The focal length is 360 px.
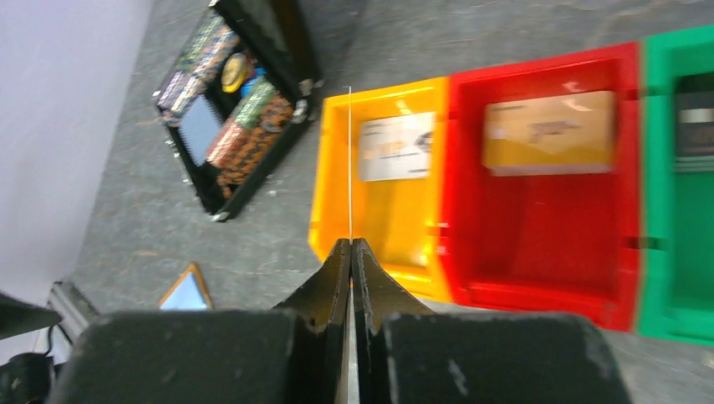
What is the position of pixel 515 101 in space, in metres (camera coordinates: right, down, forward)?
(0.129, -0.082, 0.292)

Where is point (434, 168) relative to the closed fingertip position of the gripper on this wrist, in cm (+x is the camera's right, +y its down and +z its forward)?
(6.1, -4.4, 12.9)

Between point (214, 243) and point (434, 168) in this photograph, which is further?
point (214, 243)

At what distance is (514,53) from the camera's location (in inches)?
13.23

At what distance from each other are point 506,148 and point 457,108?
0.054m

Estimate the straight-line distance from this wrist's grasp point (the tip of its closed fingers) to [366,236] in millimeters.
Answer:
239

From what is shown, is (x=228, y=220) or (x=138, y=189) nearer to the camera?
(x=228, y=220)

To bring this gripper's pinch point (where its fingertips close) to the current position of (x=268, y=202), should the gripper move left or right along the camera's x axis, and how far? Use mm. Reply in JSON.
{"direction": "left", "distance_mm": 114}

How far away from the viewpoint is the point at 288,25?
35.4 centimetres

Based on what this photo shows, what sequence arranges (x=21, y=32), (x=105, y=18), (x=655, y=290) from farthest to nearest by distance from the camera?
(x=105, y=18)
(x=21, y=32)
(x=655, y=290)

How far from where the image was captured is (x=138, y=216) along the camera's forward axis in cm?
66.1

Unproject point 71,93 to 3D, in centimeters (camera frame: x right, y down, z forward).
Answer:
(-59.3, -23.2, 75.4)

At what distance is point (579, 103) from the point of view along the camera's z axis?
267 mm

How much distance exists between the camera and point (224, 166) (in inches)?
19.28

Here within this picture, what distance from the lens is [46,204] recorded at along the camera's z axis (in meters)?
0.769

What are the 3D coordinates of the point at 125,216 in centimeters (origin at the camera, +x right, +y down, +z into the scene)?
(-43.6, 2.5, 68.7)

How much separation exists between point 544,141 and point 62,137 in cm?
90.6

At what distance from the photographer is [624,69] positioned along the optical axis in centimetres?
22.0

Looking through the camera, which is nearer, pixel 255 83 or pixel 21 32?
pixel 255 83

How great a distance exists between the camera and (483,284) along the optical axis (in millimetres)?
279

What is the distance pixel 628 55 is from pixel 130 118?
2.671 ft

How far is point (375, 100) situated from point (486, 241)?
157 mm

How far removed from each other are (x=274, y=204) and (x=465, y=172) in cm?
27.0

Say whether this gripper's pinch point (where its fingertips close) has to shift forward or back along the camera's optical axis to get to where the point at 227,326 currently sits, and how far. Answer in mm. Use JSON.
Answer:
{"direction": "back", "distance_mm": 117}

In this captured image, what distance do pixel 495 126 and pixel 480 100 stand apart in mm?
25

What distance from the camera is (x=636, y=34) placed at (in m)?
0.286

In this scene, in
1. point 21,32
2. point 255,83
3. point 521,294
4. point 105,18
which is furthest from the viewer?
point 105,18
